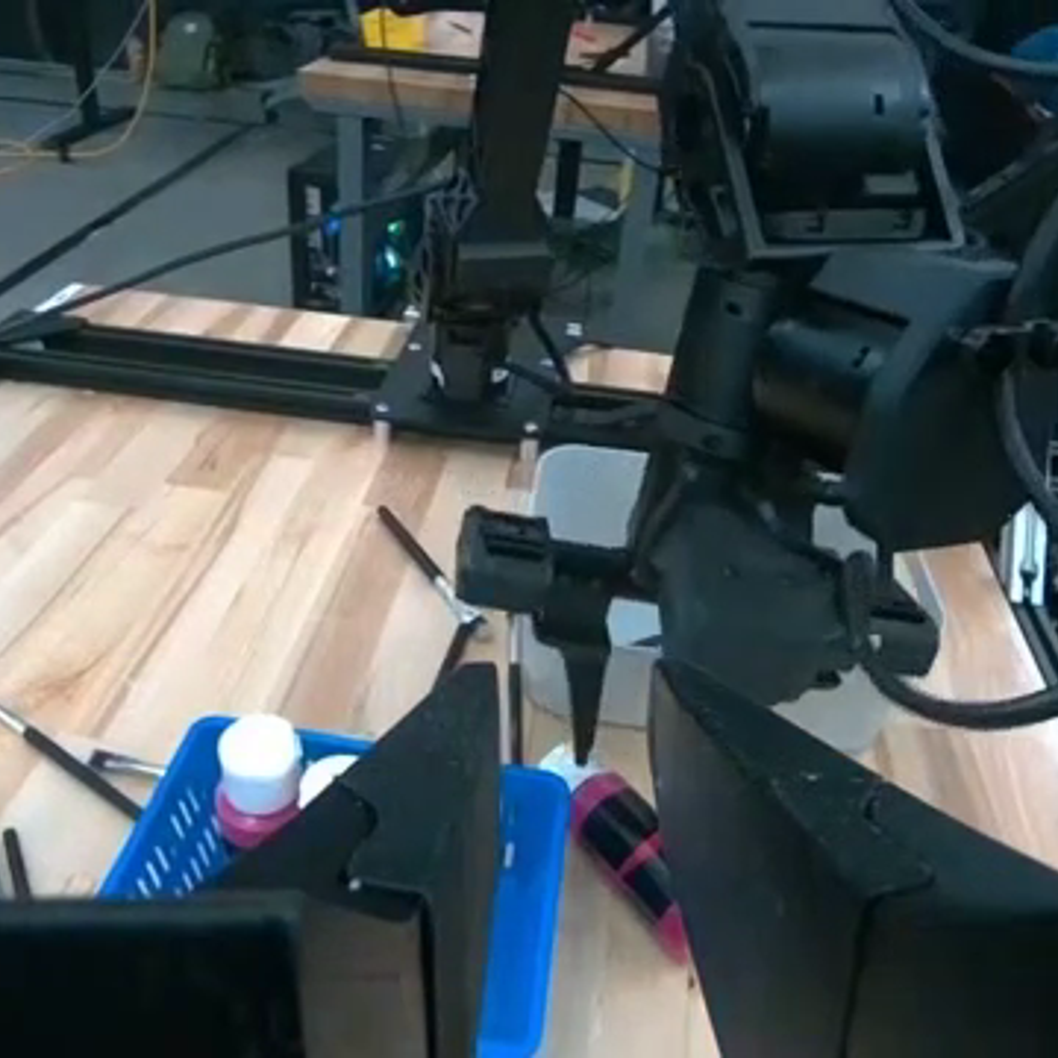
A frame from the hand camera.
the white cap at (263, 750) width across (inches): 1.0
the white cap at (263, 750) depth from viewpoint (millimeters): 318
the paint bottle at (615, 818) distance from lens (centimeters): 39.2
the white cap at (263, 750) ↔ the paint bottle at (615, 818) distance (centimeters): 15.4
